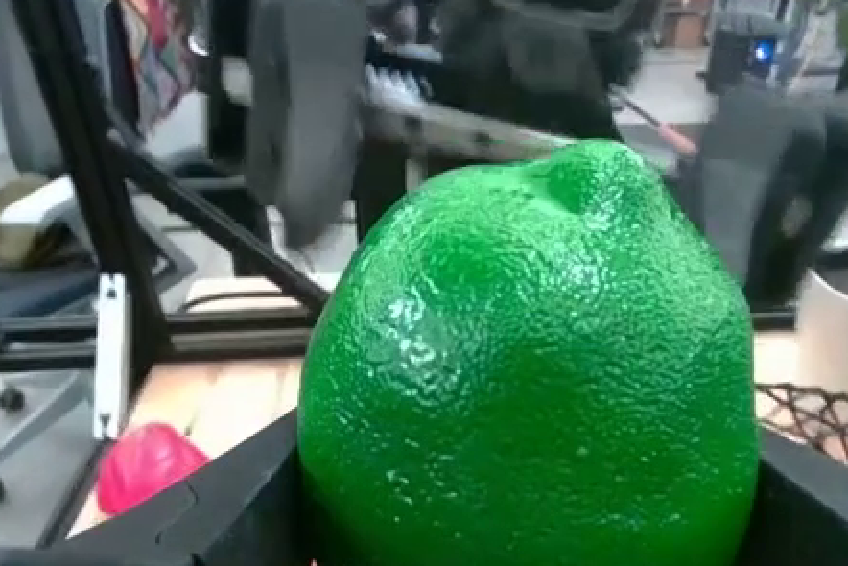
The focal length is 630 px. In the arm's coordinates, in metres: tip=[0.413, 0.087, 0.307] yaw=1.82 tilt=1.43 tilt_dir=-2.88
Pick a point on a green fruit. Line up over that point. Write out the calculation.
Green fruit: at (528, 398)
Spot straight below the gripper: (496, 431)
Offset right in the picture ≈ 0.001 m
Offset up in the picture ≈ -0.028 m, ignoring height (the point only appears above the landing spot because of the viewpoint)
Picture right, in the arm's axes = (cos(yaw), sin(yaw)) = (cos(1.82), sin(1.82)) = (-0.247, 0.969)
Picture up, in the arm's axes = (-sin(yaw), cos(yaw)) = (-0.969, -0.247)
Move = offset right × picture right + offset up × picture up = 0.001 × (-0.247, 0.969) + (-0.028) × (-0.969, -0.247) = (0.027, 0.008) m
New position = tip + move = (0.413, 0.087) + (0.027, 0.008) = (0.440, 0.095) m
Length of the move = √(0.027² + 0.008²) = 0.028 m
Lined up already (within 0.02 m)? 0.028 ≥ 0.02, so no
